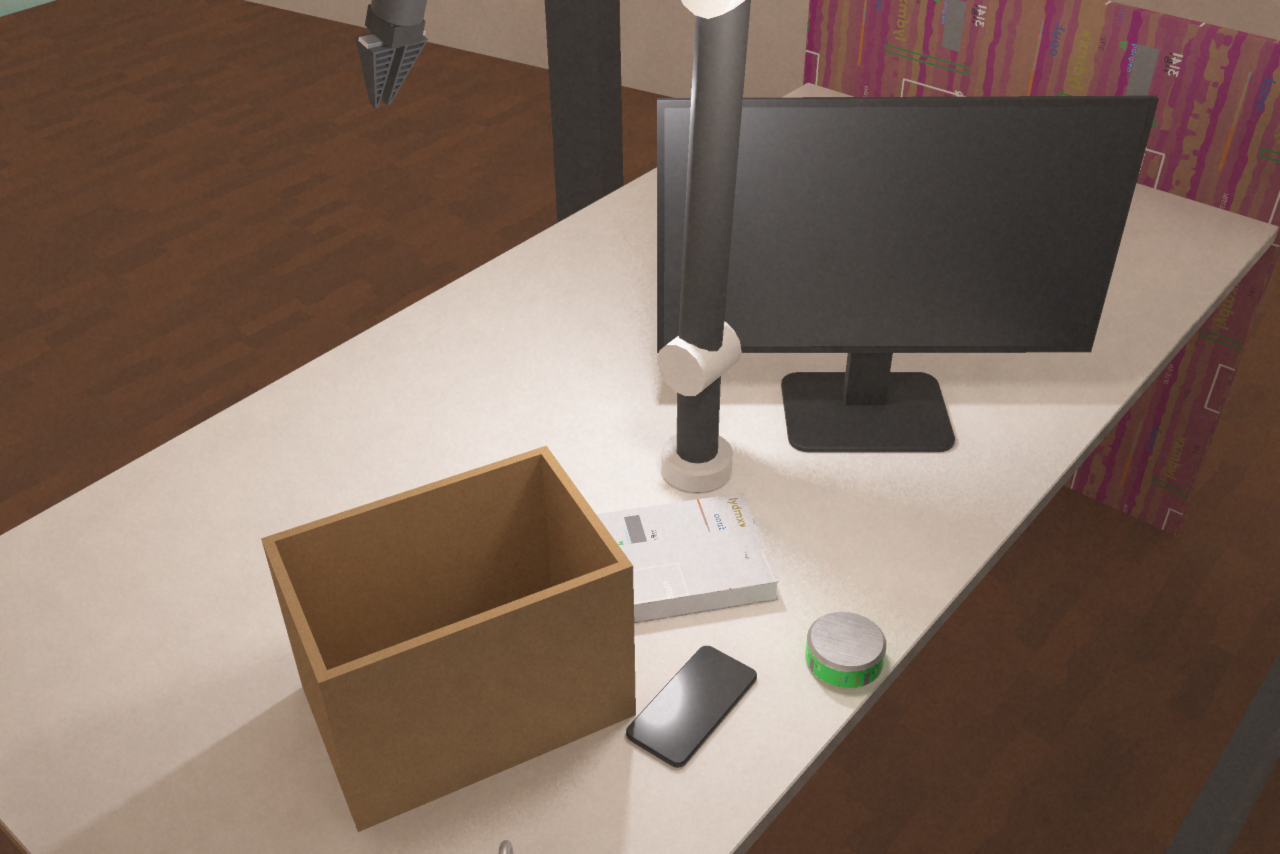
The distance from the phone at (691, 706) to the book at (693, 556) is 0.2 meters.
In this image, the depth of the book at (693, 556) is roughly 1.4 meters.
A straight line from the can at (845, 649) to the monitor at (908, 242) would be 0.5 meters long.
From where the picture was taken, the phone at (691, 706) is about 1.3 meters away.
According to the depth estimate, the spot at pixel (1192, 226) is 2.1 meters from the camera.
